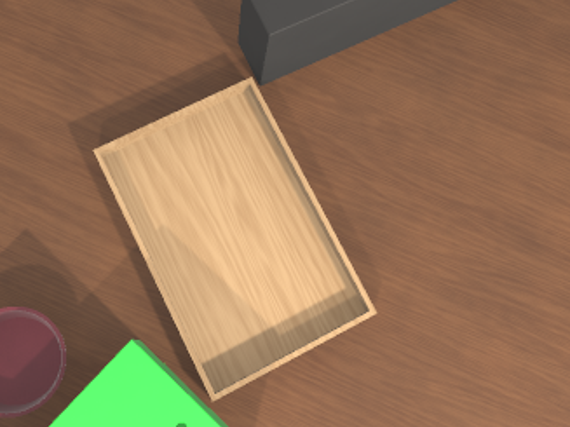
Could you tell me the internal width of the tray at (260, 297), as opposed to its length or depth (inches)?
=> 5 inches
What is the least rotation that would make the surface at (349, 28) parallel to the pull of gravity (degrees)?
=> 0°
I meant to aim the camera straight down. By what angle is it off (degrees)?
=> 11°
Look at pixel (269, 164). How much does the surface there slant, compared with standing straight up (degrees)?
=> 90°
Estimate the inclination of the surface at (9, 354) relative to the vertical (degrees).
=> 90°
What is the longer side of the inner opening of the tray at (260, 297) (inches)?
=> 7 inches
